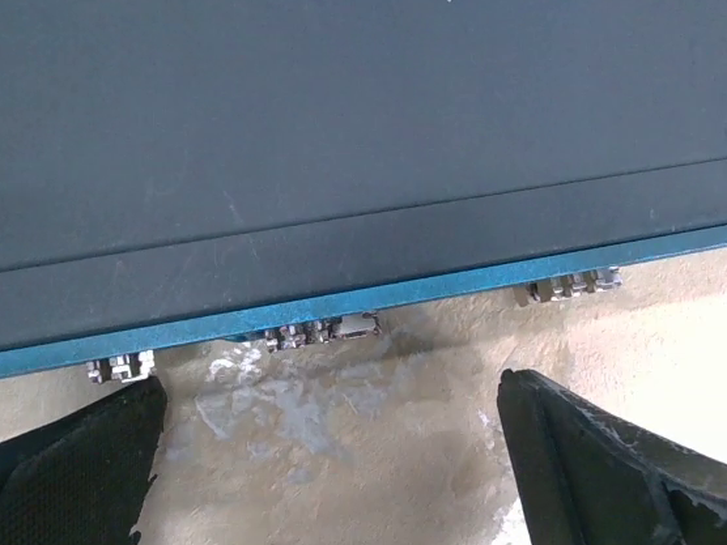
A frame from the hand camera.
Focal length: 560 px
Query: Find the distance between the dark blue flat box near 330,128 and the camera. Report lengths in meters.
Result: 0.124
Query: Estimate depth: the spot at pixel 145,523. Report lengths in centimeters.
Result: 14.5
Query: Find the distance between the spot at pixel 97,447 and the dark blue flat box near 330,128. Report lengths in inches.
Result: 3.2
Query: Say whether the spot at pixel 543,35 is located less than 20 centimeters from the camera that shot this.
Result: Yes
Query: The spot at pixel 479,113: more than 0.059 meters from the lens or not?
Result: Yes
